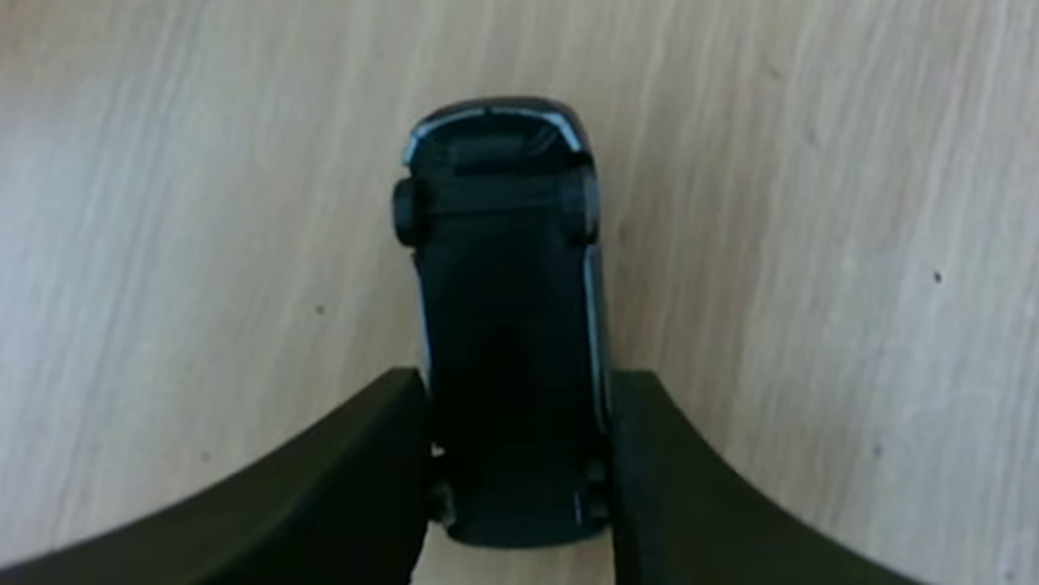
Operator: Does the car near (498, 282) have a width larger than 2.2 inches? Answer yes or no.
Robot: No
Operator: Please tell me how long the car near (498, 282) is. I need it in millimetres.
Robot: 64
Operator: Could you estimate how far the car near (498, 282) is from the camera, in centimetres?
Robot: 11.0
